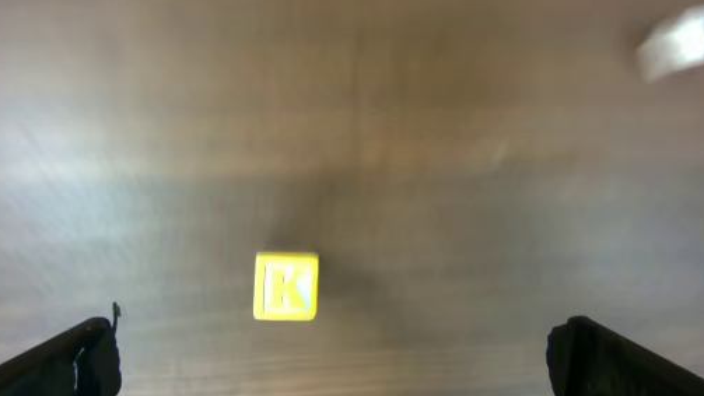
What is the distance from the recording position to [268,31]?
316 mm

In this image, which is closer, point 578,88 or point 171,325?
point 171,325

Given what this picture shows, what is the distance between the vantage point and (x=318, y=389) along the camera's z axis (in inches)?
11.97

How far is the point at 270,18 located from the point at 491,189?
0.201m

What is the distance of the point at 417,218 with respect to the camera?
1.061ft

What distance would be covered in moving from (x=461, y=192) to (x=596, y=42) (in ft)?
0.552

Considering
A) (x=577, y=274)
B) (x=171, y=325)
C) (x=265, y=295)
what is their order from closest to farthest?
(x=265, y=295) < (x=171, y=325) < (x=577, y=274)

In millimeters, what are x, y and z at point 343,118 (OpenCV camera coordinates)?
(-6, -57, 320)

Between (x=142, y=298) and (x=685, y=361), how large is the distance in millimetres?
394

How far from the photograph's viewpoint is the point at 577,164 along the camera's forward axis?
346 millimetres

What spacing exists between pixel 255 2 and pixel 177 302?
213mm

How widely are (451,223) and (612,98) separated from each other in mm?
167

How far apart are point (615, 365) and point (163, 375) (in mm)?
281

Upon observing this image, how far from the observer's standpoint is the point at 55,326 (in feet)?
0.921

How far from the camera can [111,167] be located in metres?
0.293

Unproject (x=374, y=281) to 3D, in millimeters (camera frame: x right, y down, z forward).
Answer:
(15, 57, 315)

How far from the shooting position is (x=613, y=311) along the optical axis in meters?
0.342

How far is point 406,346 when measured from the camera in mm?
315

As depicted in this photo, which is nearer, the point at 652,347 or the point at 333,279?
the point at 333,279

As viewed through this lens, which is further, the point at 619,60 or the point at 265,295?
the point at 619,60

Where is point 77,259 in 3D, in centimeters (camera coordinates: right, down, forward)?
(-17.5, 3.9, 28.5)

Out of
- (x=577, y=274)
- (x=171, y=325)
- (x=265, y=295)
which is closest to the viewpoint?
(x=265, y=295)

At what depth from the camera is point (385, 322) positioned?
0.314 meters
